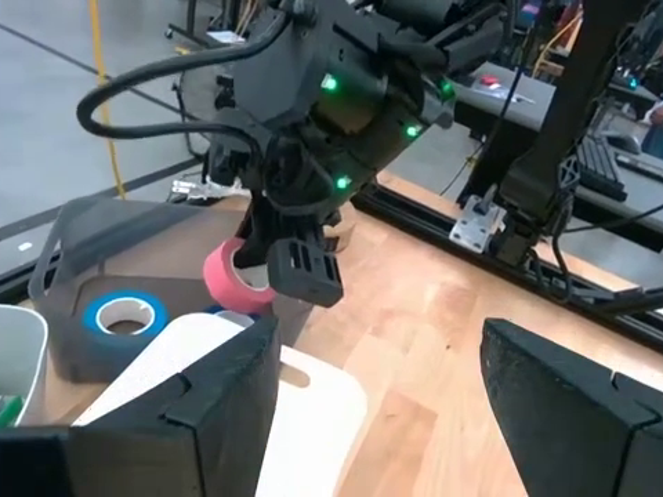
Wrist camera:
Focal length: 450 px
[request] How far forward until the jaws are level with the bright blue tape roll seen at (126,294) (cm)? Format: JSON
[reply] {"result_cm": 24.0}
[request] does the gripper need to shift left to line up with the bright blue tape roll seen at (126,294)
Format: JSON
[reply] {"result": true}
